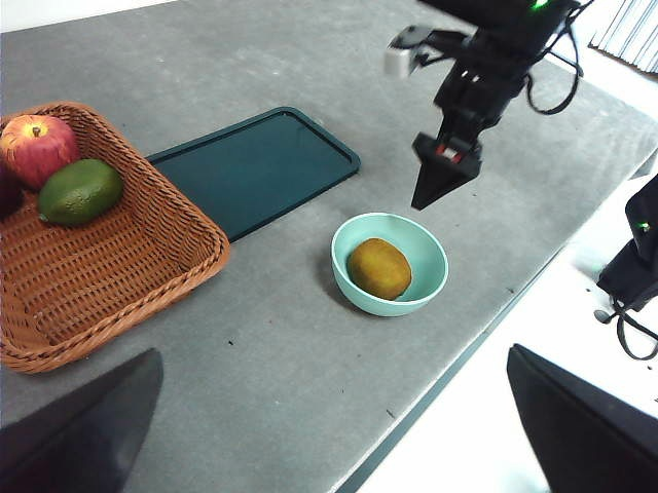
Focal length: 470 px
After turning this image 90 degrees to the left, is the wicker basket located at (135, 257) in the top or bottom half? Answer: bottom
Should someone behind the camera, looking the same way, grab the red apple with their left or right hand to avoid reaching across their body? Answer: left
Would the horizontal pixel coordinate of the centre be smaller than that of the green fruit located at (79, 191)? Answer: no
If someone accidentally deleted half the image and the red apple survived, which half went, left or right? Answer: right
